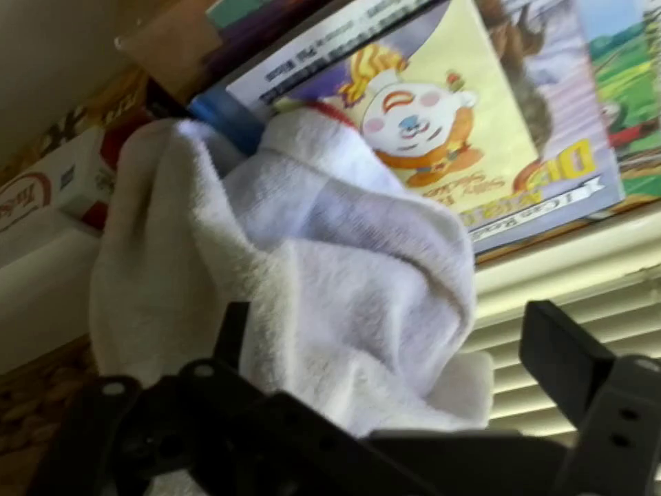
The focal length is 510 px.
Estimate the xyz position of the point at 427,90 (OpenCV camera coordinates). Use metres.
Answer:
(0.048, -0.079, 0.258)

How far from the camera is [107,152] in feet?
0.863

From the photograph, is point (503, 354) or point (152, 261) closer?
point (152, 261)

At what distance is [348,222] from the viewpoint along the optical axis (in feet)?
0.789

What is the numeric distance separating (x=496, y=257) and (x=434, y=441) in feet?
1.092

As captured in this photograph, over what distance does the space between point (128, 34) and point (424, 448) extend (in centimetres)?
21.4

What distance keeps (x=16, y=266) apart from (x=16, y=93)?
12.1 centimetres

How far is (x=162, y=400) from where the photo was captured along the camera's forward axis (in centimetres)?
10.9

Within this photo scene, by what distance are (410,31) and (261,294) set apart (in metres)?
0.138

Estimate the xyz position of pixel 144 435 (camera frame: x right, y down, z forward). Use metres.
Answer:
(-0.040, 0.040, 0.105)

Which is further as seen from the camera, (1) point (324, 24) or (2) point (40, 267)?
(2) point (40, 267)

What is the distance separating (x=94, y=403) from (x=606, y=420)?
9.7cm

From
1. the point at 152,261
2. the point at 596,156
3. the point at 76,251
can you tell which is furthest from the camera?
the point at 596,156

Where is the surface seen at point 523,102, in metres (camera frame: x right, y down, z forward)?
(0.101, -0.076, 0.273)

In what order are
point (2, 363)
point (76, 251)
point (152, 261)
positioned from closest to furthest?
point (152, 261)
point (76, 251)
point (2, 363)

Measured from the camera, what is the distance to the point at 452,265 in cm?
24.2

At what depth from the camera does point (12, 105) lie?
0.318m

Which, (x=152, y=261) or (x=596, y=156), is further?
(x=596, y=156)

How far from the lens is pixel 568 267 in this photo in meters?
0.410

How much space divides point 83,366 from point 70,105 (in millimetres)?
175

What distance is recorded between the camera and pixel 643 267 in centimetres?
39.6

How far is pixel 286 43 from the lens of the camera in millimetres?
229

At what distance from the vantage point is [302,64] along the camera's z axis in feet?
0.785
